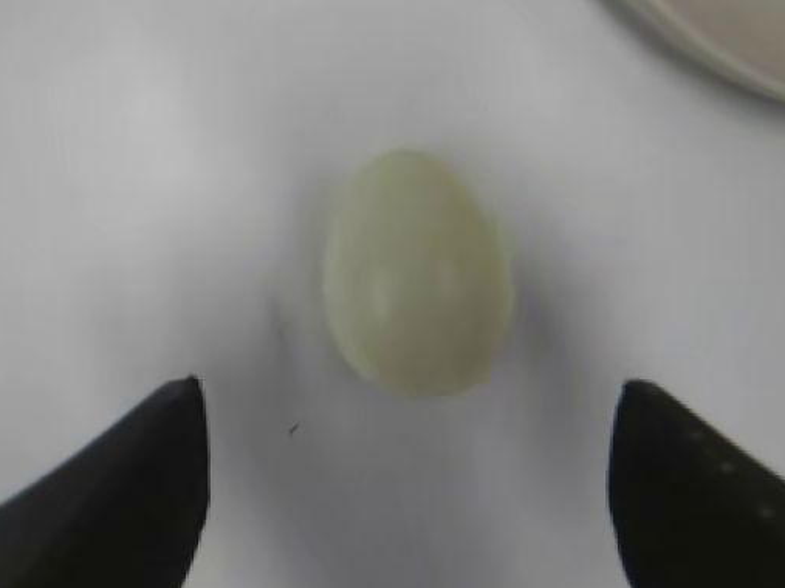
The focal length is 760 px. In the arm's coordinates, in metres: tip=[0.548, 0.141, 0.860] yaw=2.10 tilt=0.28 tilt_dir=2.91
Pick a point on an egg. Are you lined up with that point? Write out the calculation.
Egg: pixel (417, 322)
Where the gripper would land: (340, 306)
Error right in the image ≈ 0.012 m
Error up in the image ≈ 0.005 m, ignoring height (the point only appears below the landing spot because of the viewpoint)
Image right, in the arm's axes = (cos(yaw), sin(yaw)) = (cos(2.10), sin(2.10)) = (-0.505, 0.863)
Image up, in the arm's axes = (-sin(yaw), cos(yaw)) = (-0.863, -0.505)
Move = error right · image right + error up · image up = 0.012 · (-0.505, 0.863) + 0.005 · (-0.863, -0.505) = (-0.010, 0.008) m
New position = tip + move = (0.548, 0.141) + (-0.010, 0.008) = (0.538, 0.149) m
Length of the move = √((-0.010)² + 0.008²) = 0.013 m
Lined up (within 0.02 m)? 0.013 < 0.02, so yes
